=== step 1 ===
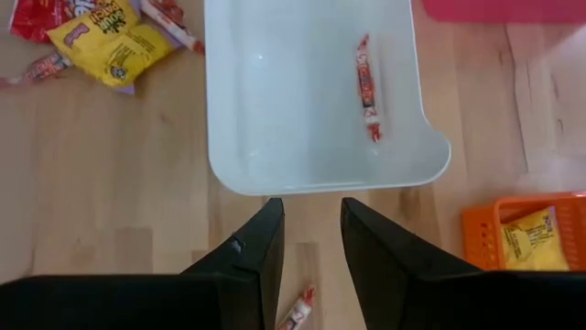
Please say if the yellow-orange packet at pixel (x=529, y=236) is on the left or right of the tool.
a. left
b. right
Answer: b
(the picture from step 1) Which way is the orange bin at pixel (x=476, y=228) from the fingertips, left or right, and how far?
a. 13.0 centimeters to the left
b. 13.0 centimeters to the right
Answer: b
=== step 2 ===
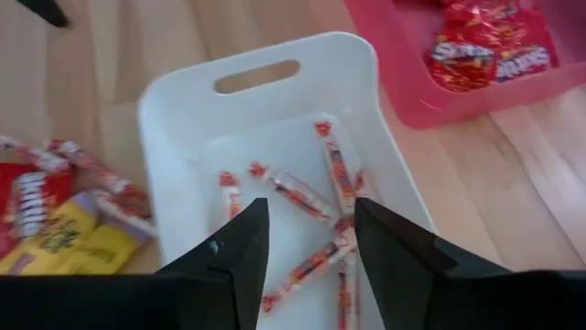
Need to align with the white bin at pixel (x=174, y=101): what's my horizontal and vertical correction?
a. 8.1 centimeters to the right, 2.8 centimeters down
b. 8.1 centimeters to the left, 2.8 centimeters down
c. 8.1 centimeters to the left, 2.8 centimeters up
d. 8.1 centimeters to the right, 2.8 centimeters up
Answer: c
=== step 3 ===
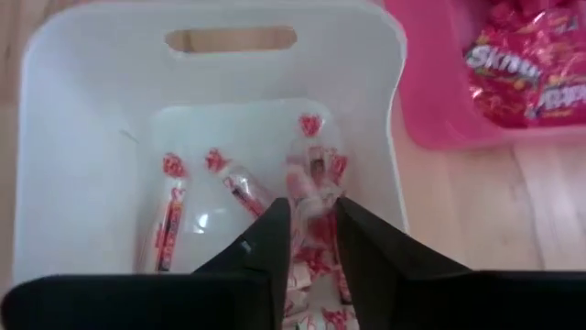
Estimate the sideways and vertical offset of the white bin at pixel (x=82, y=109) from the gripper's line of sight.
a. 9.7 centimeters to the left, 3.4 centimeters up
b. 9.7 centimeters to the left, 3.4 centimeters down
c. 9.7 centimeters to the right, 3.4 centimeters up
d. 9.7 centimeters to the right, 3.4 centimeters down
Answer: a
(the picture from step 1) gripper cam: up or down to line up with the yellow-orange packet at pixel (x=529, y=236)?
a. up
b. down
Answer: b
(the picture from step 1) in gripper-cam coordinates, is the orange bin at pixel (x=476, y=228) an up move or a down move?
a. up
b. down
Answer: b
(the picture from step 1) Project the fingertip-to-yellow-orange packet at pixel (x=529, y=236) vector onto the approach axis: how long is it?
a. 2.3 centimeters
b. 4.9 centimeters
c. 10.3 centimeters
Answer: c
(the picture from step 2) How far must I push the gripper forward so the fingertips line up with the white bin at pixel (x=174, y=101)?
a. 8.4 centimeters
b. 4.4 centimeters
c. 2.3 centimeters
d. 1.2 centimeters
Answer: a
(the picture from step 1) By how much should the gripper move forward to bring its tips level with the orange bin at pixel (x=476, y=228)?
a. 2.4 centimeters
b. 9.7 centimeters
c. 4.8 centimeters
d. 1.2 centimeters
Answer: b
